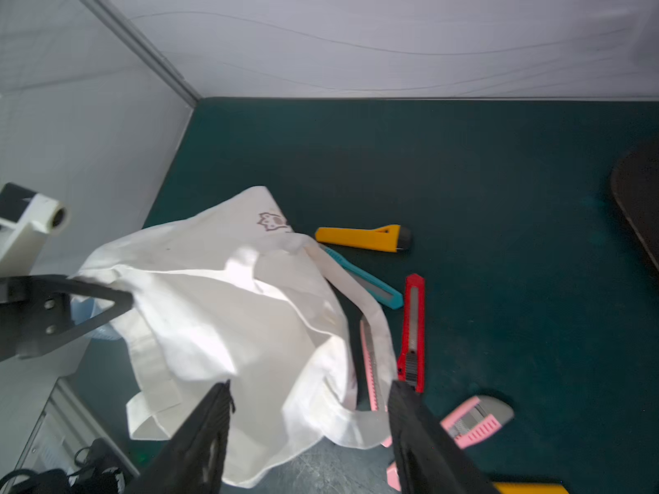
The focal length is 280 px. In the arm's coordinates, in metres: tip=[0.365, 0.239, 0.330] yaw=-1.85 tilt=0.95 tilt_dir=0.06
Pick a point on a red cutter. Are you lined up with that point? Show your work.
Red cutter: at (412, 354)
Where the gripper would land, going straight down: (401, 381)
Gap right in the picture ≈ 0.018 m
Gap up in the picture ≈ 0.030 m
Picture right, in the arm's axes = (cos(yaw), sin(yaw)) = (cos(-1.85), sin(-1.85)) = (-0.276, -0.961)
Picture up, in the arm's axes = (-sin(yaw), cos(yaw)) = (0.961, -0.276)
Move = gap right × picture right + gap up × picture up = 0.018 × (-0.276, -0.961) + 0.030 × (0.961, -0.276) = (0.024, -0.026) m
Goal = tip + move = (0.365, 0.239) + (0.024, -0.026) = (0.389, 0.213) m
Distance to move = √(0.024² + (-0.026)²) = 0.035 m
Lined up (within 0.02 m)? 0.035 ≥ 0.02, so no
